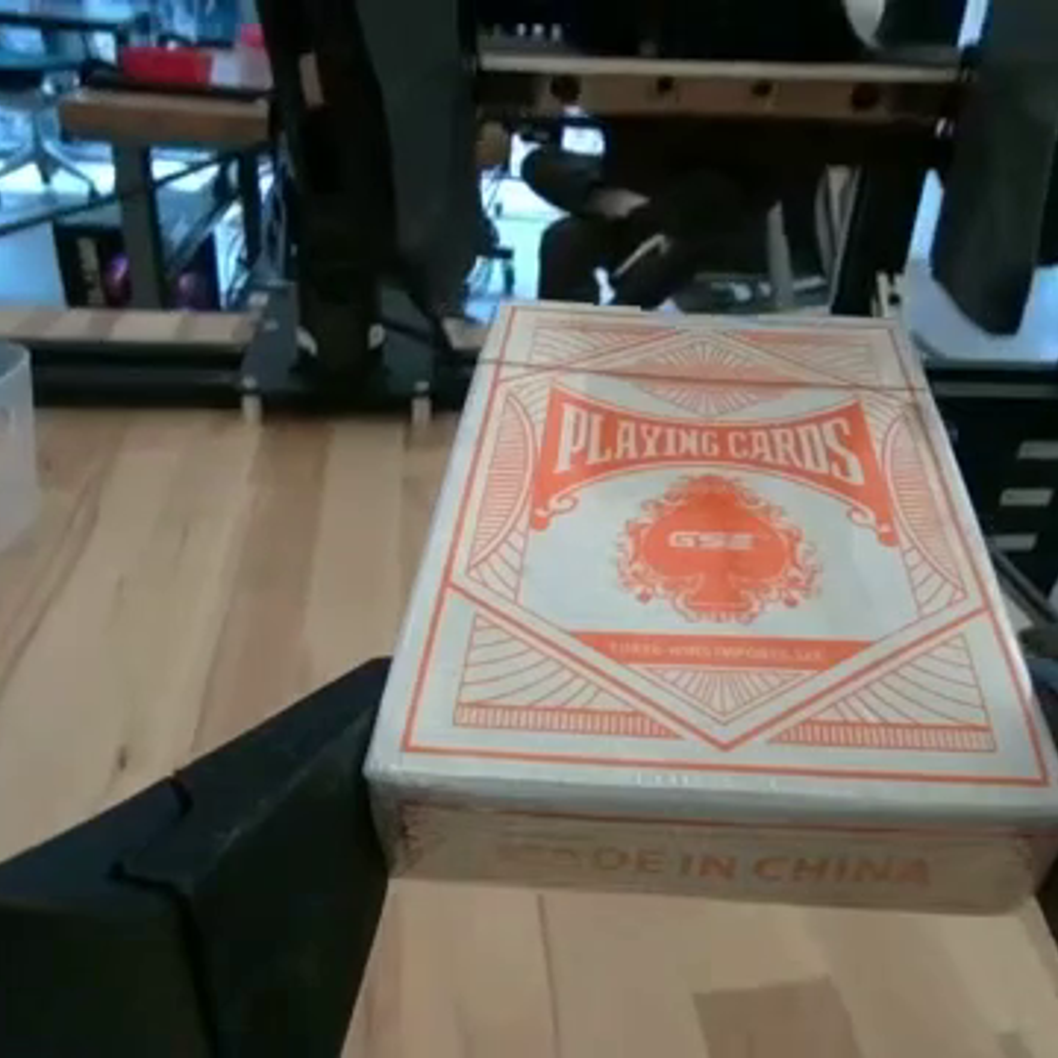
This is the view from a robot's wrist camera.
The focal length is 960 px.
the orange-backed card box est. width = 0.06 meters
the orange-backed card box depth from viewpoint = 0.09 meters
